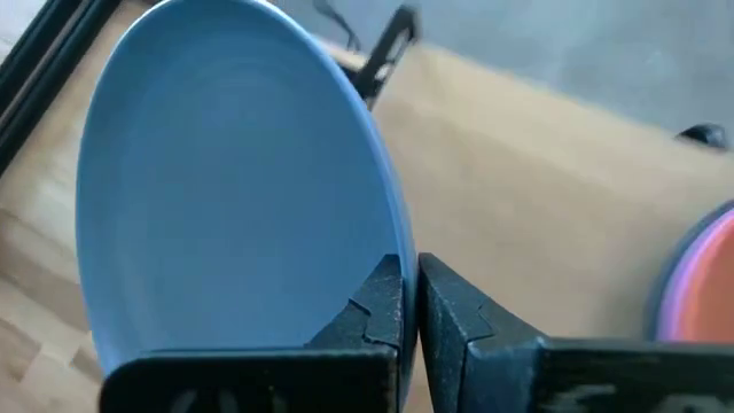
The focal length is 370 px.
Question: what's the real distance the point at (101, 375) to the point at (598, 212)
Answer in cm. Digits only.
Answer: 48.9

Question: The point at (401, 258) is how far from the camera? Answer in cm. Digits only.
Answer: 9.3

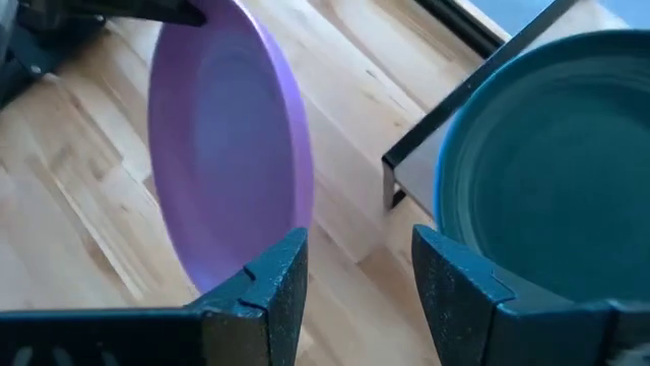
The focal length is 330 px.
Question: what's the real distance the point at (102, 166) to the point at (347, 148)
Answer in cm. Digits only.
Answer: 31.5

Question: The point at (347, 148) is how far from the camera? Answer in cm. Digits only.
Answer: 39.1

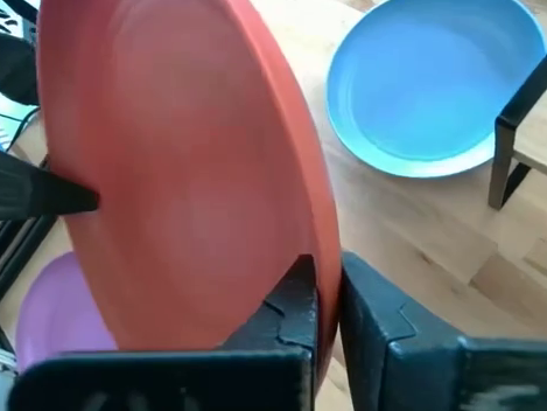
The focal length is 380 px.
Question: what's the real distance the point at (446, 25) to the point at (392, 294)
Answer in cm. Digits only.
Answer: 38.8

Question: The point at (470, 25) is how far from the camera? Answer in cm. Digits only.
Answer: 35.8

